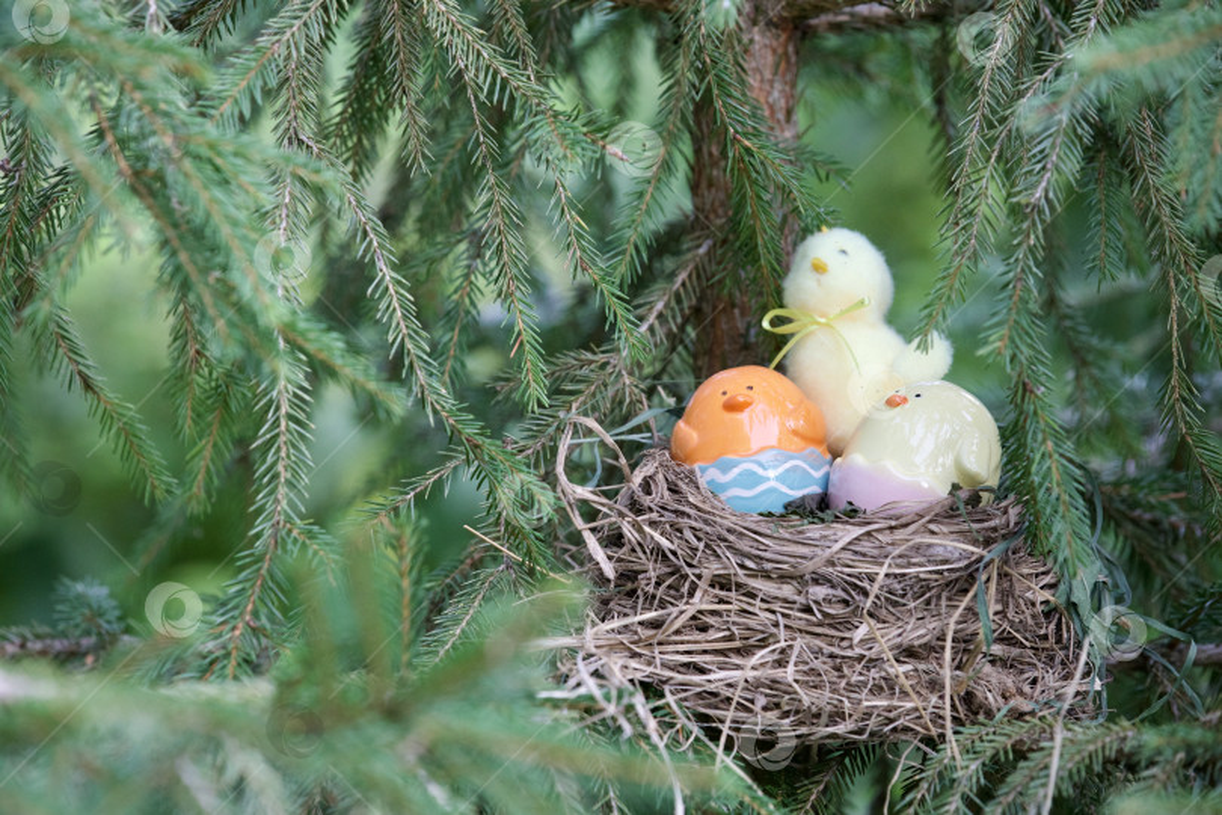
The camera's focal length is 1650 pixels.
At what distance from the camera does the dry grass nest located at (x=815, y=610) appear? (Unit: cm) Digits only. -> 45.5
camera to the yellow ribbon bow located at (x=809, y=325) distance pls
(Unit: cm) Digits only. -> 52.6
From the camera, how far is the orange chick figurine located at (x=753, y=439)? (Unit: cm) Digits only. -> 49.5
What's the depth of point (x=350, y=270) in this frame? (Unit: cm) Digits only. -> 61.1
How far is point (x=159, y=160) from me, looking through this camera? (Unit: cm) Digits only. -> 38.7
how far is the orange chick figurine located at (x=753, y=439) from the dry grass nest located at (x=815, y=610) in real life
(Unit: cm) Digits only. -> 6.3
